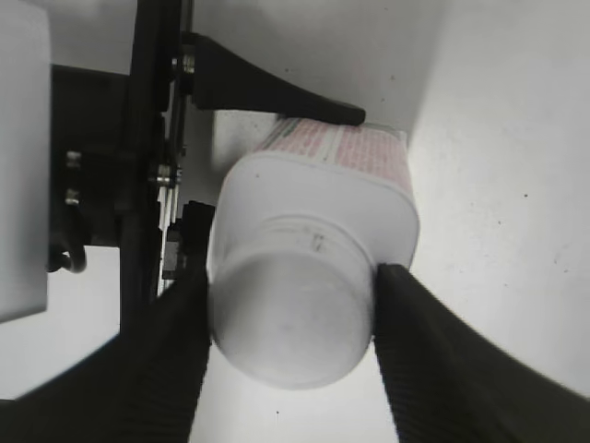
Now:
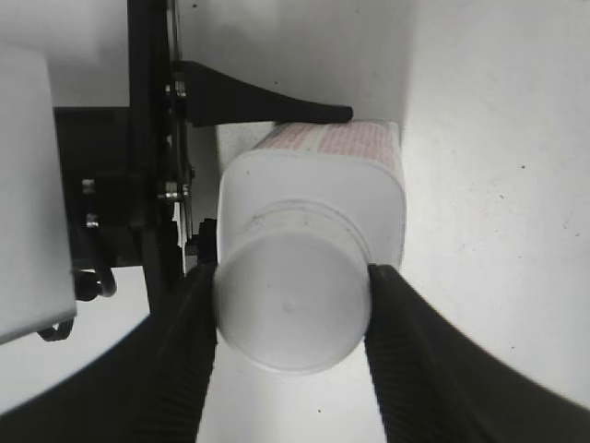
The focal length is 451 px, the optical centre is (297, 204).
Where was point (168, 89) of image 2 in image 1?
[174, 61]
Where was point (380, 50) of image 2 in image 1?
[401, 54]
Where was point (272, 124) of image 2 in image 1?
[277, 115]
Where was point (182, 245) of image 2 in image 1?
[163, 228]
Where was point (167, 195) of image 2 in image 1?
[158, 179]
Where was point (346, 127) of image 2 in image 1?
[360, 135]
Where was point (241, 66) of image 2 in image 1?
[252, 47]
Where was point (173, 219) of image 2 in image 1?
[158, 199]
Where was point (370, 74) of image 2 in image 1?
[386, 77]
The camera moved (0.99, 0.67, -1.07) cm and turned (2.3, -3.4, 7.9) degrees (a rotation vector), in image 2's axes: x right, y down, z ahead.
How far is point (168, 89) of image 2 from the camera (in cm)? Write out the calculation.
Same point in image 1: (174, 61)
Lens distortion: small
Without the rotation = (174, 61) rotated by (-2.3, 3.4, -7.9) degrees = (187, 99)
Shift in x = 187 − 168 = 19 px
Pixels from centre = 187 − 297 = -110 px
Depth = (focal length × move right − pixels from centre × move ahead) ÷ shift = (451 × 0.99 − (-110) × (-1.07)) ÷ 19 = (446.49 − 117.7) ÷ 19 = 328.79 ÷ 19 = 17.3 cm
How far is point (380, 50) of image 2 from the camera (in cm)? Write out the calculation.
Same point in image 1: (401, 54)
Lens distortion: small
Without the rotation = (401, 54) rotated by (-2.3, 3.4, -7.9) degrees = (407, 57)
Shift in x = 407 − 380 = 27 px
Pixels from centre = 407 − 297 = 110 px
Depth = (focal length × move right − pixels from centre × move ahead) ÷ shift = (451 × 0.99 − 110 × (-1.07)) ÷ 27 = (446.49 − (-117.7)) ÷ 27 = 564.19 ÷ 27 = 20.9 cm
